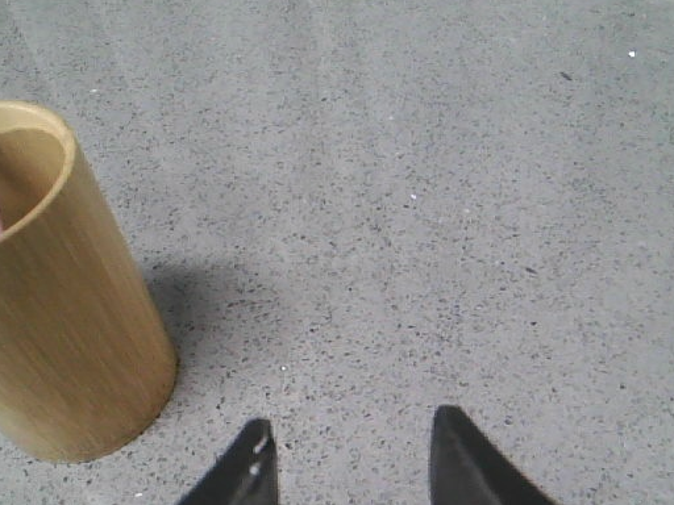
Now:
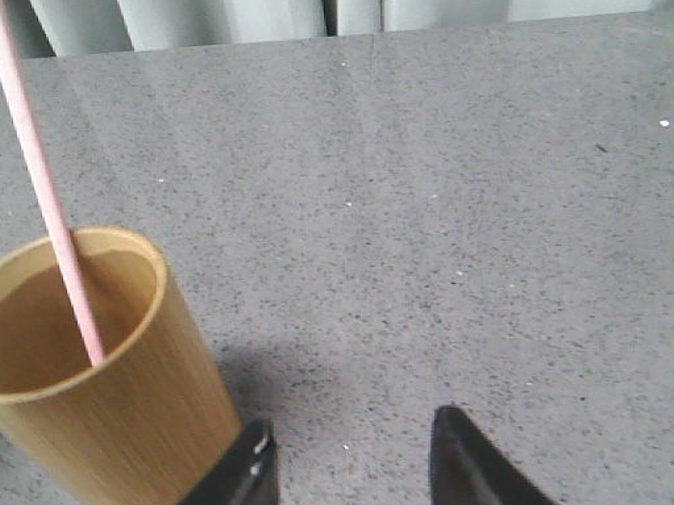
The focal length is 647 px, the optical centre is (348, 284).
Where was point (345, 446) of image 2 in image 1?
[283, 367]
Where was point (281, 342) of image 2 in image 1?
[218, 261]
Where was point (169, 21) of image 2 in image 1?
out of view
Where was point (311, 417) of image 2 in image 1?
[248, 338]
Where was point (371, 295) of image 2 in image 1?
[319, 216]
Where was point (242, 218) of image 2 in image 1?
[183, 133]
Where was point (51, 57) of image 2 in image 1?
out of view
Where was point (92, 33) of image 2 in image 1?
out of view
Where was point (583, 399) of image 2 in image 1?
[534, 323]
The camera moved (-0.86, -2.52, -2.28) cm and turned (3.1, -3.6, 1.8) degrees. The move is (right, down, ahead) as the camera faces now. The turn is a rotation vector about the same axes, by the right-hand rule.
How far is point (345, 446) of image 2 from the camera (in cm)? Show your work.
In image 1: (283, 367)
Lens distortion: small
Corrected for the turn = (283, 367) rotated by (-3.1, 3.6, -1.8) degrees = (327, 404)
Shift in y = 404 - 446 = -42 px
Pixels from centre = 404 - 284 = 120 px
Depth = (focal length × move down - pixels from centre × move ahead) / shift = (647 × (-2.52) - 120 × (-2.28)) / (-42) = (-1630.44 - (-273.6)) / (-42) = -1356.84 / (-42) = 32.3 cm
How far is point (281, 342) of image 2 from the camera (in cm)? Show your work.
In image 1: (218, 261)
Lens distortion: small
Corrected for the turn = (218, 261) rotated by (-3.1, 3.6, -1.8) degrees = (260, 299)
Shift in y = 299 - 342 = -43 px
Pixels from centre = 299 - 284 = 15 px
Depth = (focal length × move down - pixels from centre × move ahead) / shift = (647 × (-2.52) - 15 × (-2.28)) / (-43) = (-1630.44 - (-34.2)) / (-43) = -1596.24 / (-43) = 37.1 cm
